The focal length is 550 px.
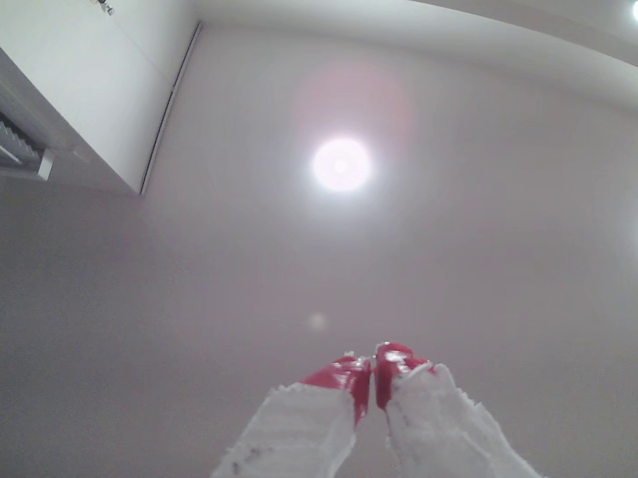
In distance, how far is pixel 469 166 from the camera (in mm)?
635

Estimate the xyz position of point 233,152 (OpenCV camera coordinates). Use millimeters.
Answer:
(-101, -103, 634)

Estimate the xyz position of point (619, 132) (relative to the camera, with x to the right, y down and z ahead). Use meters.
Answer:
(0.429, -0.157, 0.660)

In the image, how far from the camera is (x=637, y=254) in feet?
2.02

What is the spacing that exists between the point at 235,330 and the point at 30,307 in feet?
0.89

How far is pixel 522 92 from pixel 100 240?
0.57 metres

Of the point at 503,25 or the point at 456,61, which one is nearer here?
the point at 503,25

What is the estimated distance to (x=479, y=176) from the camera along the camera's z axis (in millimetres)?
633

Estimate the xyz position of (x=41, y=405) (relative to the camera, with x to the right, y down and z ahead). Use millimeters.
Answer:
(-344, 204, 562)

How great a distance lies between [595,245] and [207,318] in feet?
1.58

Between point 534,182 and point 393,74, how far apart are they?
0.737 feet

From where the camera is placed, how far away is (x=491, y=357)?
584 millimetres

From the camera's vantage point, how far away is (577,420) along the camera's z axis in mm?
567

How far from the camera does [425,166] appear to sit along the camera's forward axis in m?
0.63

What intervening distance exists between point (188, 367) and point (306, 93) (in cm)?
35.5

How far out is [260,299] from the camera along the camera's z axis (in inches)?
23.38

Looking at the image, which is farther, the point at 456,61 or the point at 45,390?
the point at 456,61

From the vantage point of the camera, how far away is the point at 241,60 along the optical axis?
26.17 inches

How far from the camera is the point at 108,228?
0.61 meters

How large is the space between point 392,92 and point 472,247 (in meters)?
0.22

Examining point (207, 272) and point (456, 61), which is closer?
point (207, 272)
